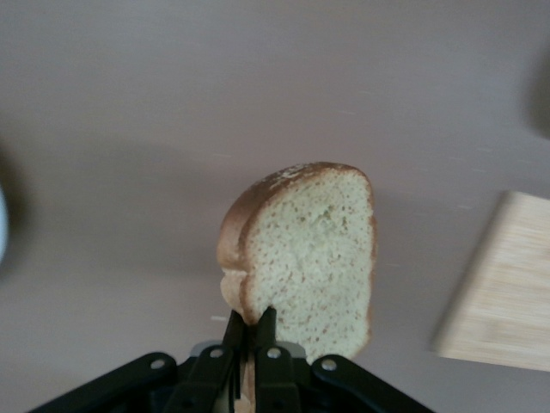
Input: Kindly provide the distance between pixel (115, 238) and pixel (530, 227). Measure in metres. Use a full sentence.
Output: Pixel (115, 238) and pixel (530, 227) sit about 0.48 metres from each other.
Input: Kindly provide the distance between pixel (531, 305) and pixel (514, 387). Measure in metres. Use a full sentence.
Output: Pixel (531, 305) and pixel (514, 387) sit about 0.16 metres from each other.
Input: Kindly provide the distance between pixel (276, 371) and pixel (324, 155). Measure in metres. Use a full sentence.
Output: Pixel (276, 371) and pixel (324, 155) sit about 0.27 metres from each other.
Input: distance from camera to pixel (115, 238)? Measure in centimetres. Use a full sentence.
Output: The camera sees pixel (115, 238) at a depth of 36 centimetres.
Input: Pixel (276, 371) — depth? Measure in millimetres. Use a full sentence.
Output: In camera coordinates, pixel (276, 371) has a depth of 107 millimetres.
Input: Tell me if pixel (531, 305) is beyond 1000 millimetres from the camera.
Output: no
